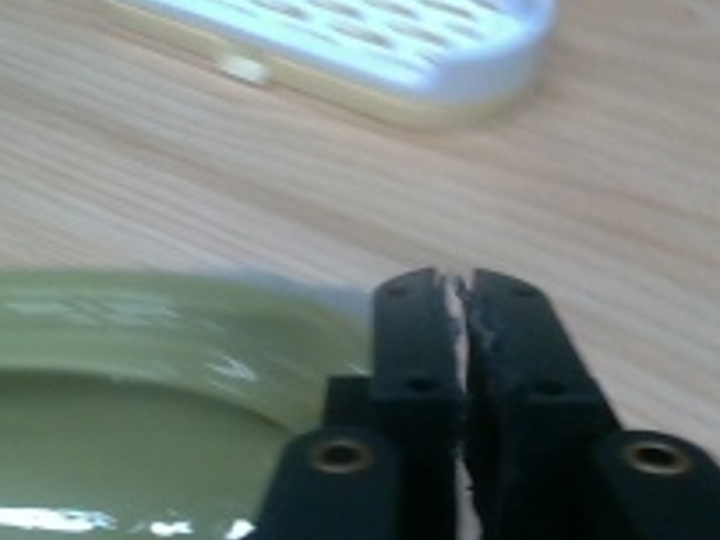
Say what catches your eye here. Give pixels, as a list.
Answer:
- glossy olive-green oval dish (37,446)

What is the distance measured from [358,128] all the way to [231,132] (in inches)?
1.52

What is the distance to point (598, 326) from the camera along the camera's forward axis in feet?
0.623

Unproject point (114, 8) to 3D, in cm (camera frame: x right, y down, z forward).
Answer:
(-8.3, -8.9, 26.6)

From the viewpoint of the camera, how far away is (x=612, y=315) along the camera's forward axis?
192 millimetres

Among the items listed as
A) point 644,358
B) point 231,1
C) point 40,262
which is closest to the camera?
point 644,358

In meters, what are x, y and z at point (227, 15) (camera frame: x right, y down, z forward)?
(-0.042, -0.081, 0.248)

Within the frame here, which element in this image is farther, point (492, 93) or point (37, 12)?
point (37, 12)

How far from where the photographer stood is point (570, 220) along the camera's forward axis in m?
0.212

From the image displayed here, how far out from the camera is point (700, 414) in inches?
6.84

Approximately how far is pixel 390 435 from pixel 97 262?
0.481 ft

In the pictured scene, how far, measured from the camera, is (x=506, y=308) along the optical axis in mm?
97

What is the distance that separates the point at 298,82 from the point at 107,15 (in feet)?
0.265

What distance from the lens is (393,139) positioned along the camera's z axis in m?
0.233

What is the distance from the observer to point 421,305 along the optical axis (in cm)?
10.1

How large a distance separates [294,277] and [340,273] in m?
0.012

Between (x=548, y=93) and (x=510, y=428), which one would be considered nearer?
(x=510, y=428)

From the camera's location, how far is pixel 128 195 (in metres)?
0.219
